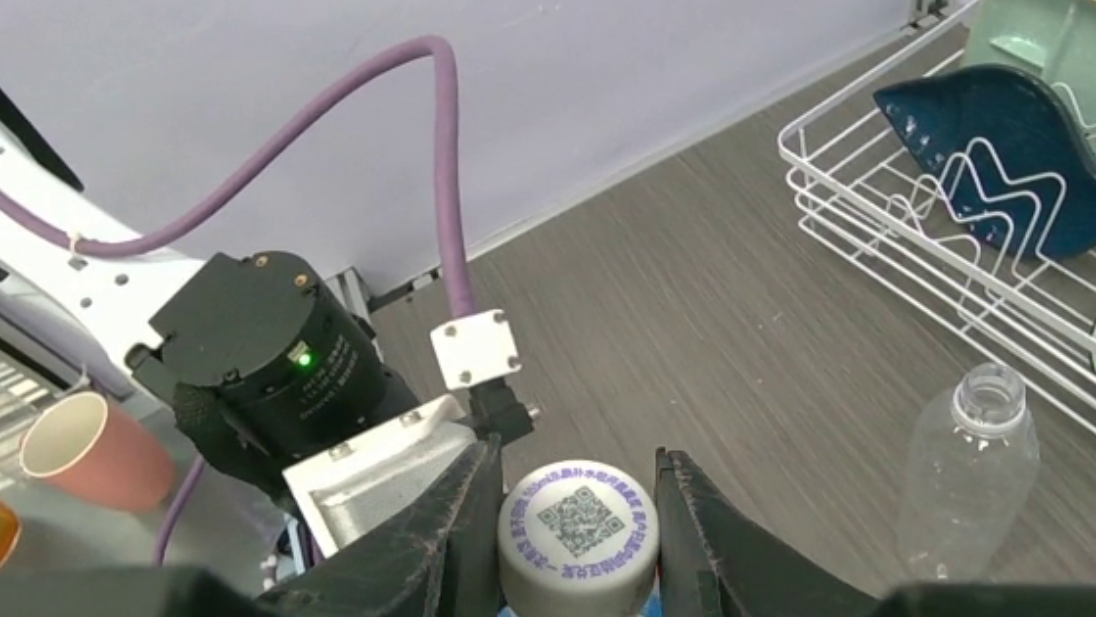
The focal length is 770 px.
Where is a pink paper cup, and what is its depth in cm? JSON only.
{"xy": [83, 449], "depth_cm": 67.6}
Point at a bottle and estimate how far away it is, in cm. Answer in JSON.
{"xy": [971, 474], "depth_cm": 38.4}
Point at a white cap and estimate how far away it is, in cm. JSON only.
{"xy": [580, 527], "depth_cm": 12.6}
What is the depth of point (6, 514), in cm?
72.2
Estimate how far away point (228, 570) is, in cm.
66.0
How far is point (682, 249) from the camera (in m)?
0.731
